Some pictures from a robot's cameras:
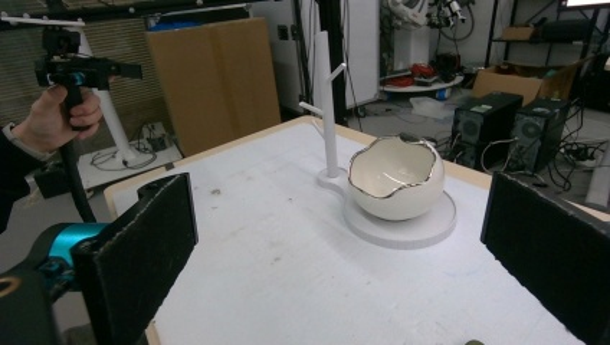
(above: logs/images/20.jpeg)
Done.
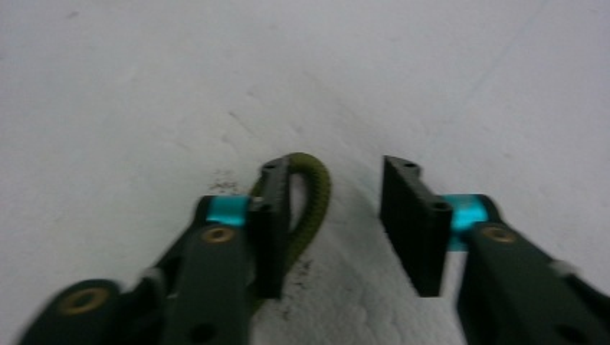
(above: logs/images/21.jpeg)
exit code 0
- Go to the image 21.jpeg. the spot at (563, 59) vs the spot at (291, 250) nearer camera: The spot at (291, 250).
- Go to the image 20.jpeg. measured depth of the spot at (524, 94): 7ft.
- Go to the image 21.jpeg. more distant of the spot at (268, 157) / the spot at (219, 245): The spot at (268, 157).
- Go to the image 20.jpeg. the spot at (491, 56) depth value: 10ft.
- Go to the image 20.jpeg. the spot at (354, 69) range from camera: 8ft.
